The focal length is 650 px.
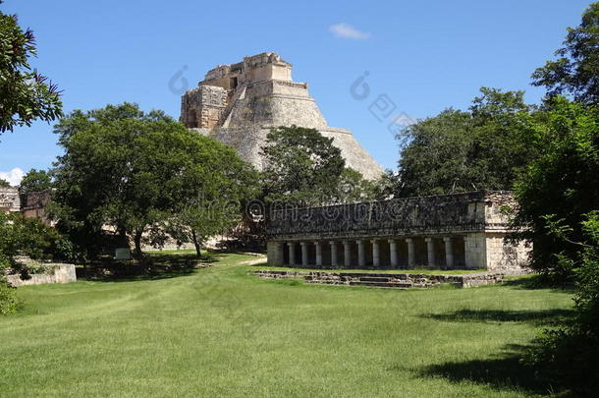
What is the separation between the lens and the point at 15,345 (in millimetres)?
12805

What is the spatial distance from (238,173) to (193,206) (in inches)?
510

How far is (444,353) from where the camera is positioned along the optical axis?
420 inches

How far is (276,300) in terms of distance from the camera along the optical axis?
70.2 feet

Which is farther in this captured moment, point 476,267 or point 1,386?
point 476,267

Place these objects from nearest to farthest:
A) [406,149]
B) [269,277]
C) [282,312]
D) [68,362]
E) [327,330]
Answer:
[68,362]
[327,330]
[282,312]
[269,277]
[406,149]

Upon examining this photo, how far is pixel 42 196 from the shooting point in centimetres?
5428

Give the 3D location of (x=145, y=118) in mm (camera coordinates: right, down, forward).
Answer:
(-12332, -6461, 52469)

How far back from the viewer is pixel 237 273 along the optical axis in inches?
1368

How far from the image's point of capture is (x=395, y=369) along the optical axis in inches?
375

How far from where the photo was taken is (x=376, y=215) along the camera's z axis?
33.7 m

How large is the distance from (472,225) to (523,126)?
16228 mm

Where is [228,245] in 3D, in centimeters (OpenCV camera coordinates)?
(-603, 391, 5534)

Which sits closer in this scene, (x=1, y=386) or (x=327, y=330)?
(x=1, y=386)

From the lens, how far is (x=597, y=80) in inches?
1123

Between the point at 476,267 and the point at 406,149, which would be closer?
the point at 476,267

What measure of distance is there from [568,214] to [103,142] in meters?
32.5

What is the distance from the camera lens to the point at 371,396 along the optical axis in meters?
8.04

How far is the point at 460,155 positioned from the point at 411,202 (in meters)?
14.2

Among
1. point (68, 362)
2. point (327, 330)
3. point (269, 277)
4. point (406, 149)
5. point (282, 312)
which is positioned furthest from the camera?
point (406, 149)

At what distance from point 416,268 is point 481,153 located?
16005mm

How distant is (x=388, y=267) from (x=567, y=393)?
25418mm

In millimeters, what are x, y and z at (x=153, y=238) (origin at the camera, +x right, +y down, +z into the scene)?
(-8858, 2386, 39719)
